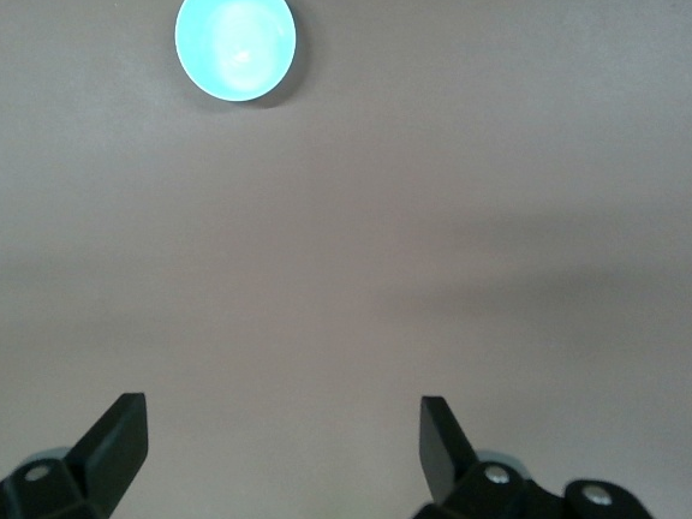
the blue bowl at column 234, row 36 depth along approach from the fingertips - 35.3 centimeters
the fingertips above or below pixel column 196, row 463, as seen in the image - above
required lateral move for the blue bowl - left
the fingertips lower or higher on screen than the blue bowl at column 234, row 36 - lower
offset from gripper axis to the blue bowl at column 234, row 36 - left 7.4 centimeters, up 23.2 centimeters
